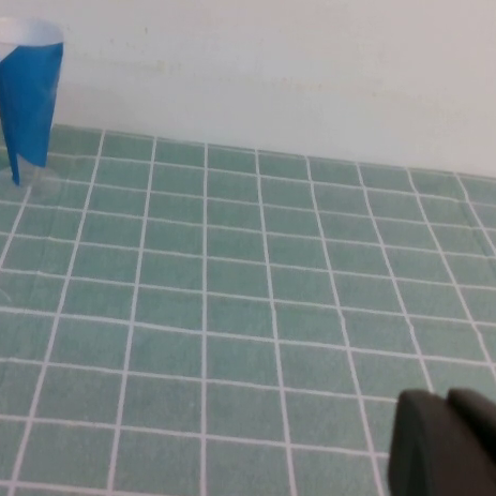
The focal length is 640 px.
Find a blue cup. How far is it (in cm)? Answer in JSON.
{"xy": [25, 49], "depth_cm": 42.1}
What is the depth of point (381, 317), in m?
0.450
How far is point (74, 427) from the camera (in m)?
0.350
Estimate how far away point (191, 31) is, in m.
0.531
